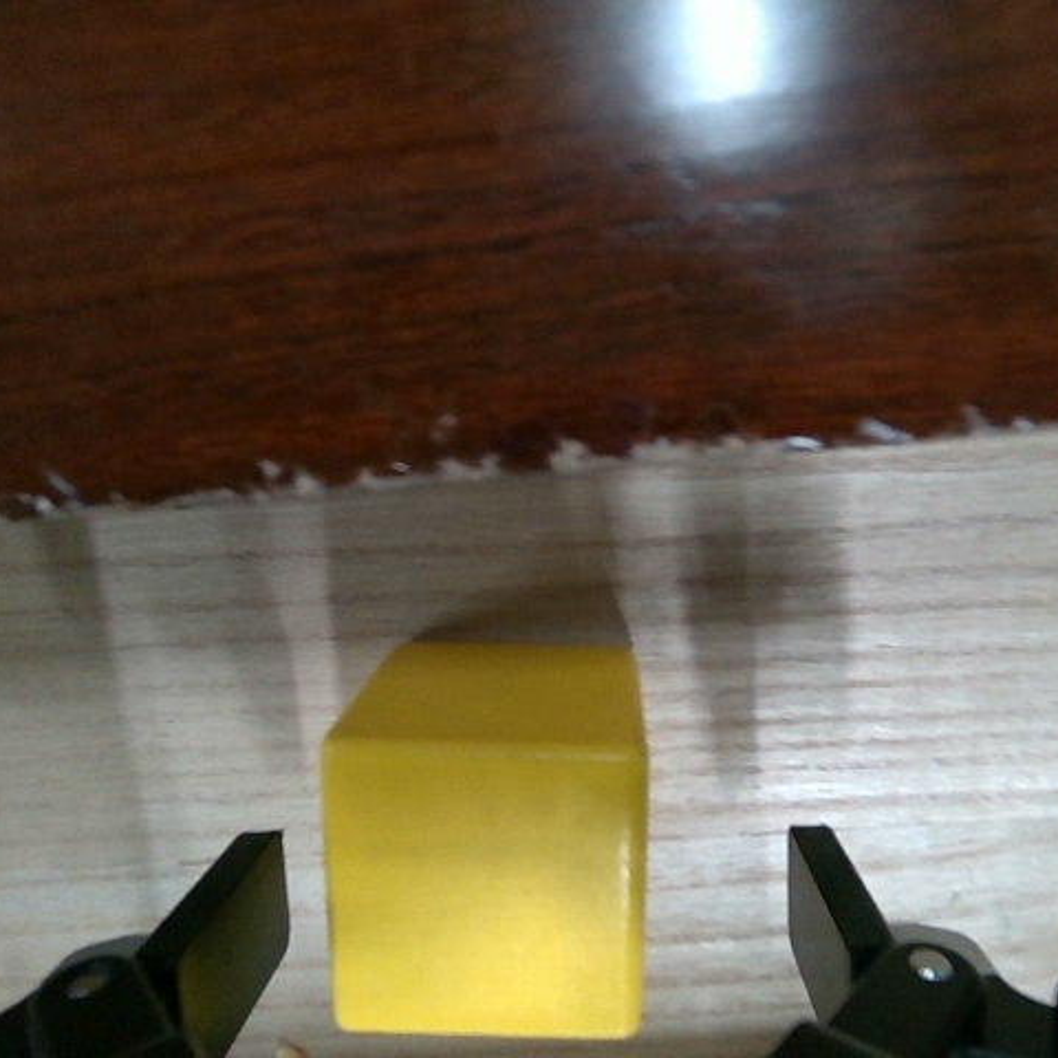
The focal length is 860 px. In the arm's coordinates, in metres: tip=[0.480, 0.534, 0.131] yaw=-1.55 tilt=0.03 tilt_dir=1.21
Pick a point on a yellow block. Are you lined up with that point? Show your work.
Yellow block: at (483, 834)
Spot straight below the gripper: (537, 842)
Gap right in the picture ≈ -0.005 m
Gap up in the picture ≈ 0.019 m
Picture right, in the arm's axes = (cos(yaw), sin(yaw)) = (cos(-1.55), sin(-1.55)) = (0.021, -1.000)
Picture up, in the arm's axes = (-sin(yaw), cos(yaw)) = (1.000, 0.021)
Move = gap right × picture right + gap up × picture up = -0.005 × (0.021, -1.000) + 0.019 × (1.000, 0.021) = (0.019, 0.005) m
Goal = tip + move = (0.480, 0.534) + (0.019, 0.005) = (0.499, 0.539) m
Length of the move = √(0.019² + 0.005²) = 0.01965 m
Lined up (within 0.02 m)? 0.01965 < 0.02, so yes
